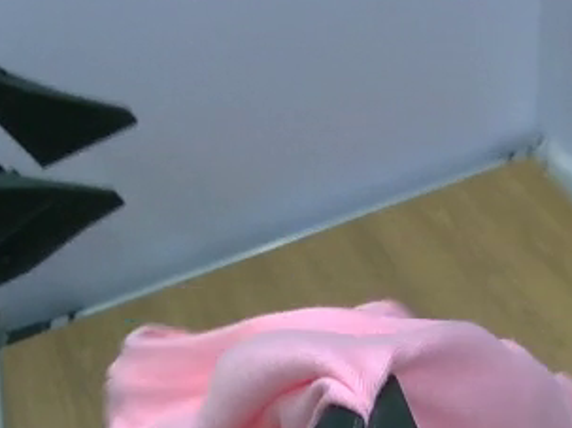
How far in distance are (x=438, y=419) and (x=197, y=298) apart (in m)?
0.734

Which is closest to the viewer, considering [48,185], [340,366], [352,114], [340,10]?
[340,366]

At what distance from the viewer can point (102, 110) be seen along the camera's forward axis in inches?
19.94

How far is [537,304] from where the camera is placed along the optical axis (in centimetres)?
74.7

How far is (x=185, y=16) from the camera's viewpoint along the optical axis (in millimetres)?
756

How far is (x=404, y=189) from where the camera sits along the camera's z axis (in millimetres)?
960

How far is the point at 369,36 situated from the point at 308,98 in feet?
0.312

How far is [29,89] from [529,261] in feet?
1.745

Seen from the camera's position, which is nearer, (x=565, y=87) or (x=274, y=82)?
(x=274, y=82)

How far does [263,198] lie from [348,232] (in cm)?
11.0

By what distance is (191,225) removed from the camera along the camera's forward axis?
89.8 centimetres

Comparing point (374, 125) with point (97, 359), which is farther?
point (374, 125)

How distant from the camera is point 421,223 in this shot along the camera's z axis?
873 millimetres

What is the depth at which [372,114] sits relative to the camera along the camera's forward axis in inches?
35.41

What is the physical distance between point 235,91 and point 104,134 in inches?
12.65

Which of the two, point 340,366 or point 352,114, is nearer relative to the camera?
point 340,366

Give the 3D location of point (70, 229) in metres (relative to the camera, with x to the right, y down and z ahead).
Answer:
(-0.118, 0.010, 0.437)

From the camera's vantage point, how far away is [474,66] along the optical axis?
0.915m

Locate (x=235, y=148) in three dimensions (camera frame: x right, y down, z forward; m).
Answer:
(-0.054, -0.072, 0.860)

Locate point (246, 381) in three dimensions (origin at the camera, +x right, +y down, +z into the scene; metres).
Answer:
(-0.007, 0.032, 0.143)

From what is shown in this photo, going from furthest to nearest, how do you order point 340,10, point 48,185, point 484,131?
1. point 484,131
2. point 340,10
3. point 48,185

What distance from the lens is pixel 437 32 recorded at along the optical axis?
2.854 ft

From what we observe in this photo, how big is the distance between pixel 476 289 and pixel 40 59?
47.8 cm
